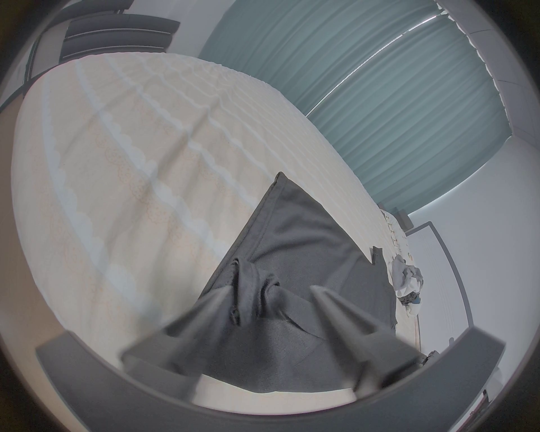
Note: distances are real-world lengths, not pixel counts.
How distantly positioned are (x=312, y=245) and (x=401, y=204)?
2038 millimetres

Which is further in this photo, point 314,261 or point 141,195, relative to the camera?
point 314,261

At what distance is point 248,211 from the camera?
0.177m

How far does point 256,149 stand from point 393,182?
6.024 feet

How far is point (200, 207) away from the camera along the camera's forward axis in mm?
137

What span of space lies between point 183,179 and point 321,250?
0.707 ft

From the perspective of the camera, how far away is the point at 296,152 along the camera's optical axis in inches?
15.62

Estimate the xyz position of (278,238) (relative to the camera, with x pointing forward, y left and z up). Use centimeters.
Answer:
(17.9, -1.1, -2.8)

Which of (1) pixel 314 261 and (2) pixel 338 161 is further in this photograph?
(2) pixel 338 161

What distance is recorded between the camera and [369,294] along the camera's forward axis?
0.284 metres

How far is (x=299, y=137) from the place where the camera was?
1.696 ft

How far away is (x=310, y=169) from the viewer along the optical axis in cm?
39.6

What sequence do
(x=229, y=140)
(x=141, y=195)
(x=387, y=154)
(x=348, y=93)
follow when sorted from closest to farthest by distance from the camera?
(x=141, y=195) < (x=229, y=140) < (x=348, y=93) < (x=387, y=154)

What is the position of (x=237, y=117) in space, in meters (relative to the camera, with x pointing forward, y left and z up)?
(0.278, 0.070, 0.217)

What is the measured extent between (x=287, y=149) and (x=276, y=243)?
284mm

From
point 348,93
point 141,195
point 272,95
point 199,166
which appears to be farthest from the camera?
point 348,93

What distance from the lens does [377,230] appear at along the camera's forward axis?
0.691m

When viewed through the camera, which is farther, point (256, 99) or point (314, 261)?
point (256, 99)

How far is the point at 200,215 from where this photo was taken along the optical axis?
13.3 centimetres

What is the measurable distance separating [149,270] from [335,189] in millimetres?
513

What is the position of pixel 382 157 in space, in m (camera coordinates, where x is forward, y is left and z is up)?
(1.256, -1.205, 0.632)

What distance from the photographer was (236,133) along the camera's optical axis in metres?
0.242

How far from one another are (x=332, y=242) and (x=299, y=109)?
1559mm
